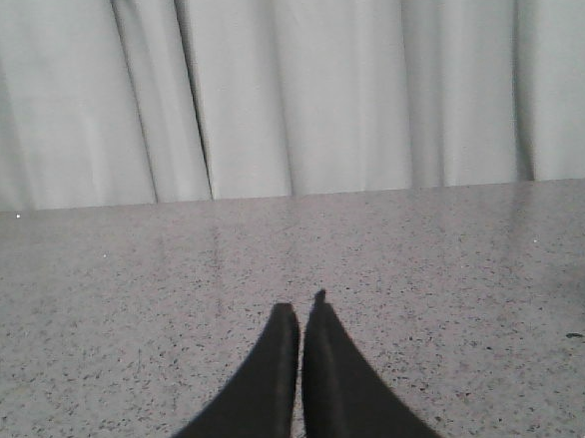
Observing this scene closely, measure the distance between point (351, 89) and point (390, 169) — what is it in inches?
4.37

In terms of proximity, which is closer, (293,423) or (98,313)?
(293,423)

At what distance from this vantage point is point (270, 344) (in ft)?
0.301

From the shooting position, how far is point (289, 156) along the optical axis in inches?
25.49

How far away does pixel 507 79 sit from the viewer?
598mm

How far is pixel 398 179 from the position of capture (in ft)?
2.046

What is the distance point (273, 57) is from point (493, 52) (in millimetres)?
266

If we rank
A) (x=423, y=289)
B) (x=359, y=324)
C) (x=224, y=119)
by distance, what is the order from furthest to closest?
(x=224, y=119) → (x=423, y=289) → (x=359, y=324)

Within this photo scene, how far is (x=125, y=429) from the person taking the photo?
0.850ft

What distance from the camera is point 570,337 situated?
0.300 m

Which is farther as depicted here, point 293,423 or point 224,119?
point 224,119

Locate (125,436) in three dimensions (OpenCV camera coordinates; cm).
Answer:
(-8.3, 10.8, 25.5)

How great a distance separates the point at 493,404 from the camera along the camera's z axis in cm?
25.3

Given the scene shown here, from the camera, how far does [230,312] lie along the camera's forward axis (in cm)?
36.1

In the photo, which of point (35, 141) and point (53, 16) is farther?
point (35, 141)

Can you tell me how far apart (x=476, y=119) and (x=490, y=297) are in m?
0.318

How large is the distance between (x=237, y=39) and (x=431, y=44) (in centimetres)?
23.3

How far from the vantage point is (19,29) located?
1.911 ft

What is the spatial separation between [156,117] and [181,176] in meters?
0.078

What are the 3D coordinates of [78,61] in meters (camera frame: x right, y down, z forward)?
(-0.247, -0.182, 0.571)

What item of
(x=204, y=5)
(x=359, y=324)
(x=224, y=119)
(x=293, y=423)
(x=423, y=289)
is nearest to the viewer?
(x=293, y=423)

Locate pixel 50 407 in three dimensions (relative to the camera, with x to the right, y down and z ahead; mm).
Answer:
(-133, 103, 280)

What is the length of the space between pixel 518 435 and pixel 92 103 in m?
0.546
